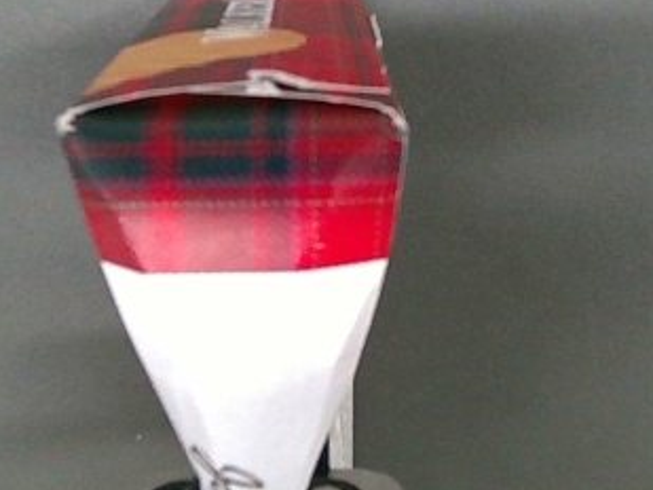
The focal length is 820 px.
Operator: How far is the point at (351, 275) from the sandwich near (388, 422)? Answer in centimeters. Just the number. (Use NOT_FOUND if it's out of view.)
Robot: NOT_FOUND
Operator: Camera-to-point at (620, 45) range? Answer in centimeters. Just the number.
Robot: 19
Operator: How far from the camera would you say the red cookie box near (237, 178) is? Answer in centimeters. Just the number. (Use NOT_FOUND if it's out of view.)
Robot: 10
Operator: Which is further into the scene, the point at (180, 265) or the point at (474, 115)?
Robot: point at (474, 115)
